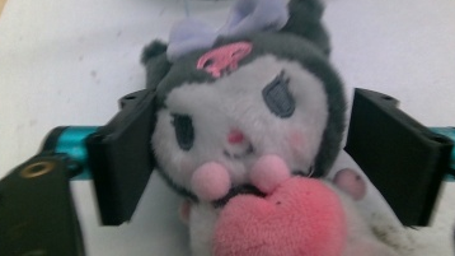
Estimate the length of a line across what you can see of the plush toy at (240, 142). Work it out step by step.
Physical size: about 6.0 cm
Opposite edges: (157, 167), (344, 112)
Apparent size = sqrt((344 - 157)^2 + (167 - 112)^2) = 195 px
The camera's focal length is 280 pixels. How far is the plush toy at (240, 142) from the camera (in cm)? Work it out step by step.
Distance from the camera = focal length * physical size / apparent size = 280 * 6.0 / 195 = 8.6 cm
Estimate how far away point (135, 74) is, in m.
0.154
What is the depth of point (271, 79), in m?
0.080
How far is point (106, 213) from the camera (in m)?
0.071
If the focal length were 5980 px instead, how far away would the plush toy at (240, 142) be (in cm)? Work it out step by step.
Distance from the camera = focal length * physical size / apparent size = 5980 * 6.0 / 195 = 184.0 cm
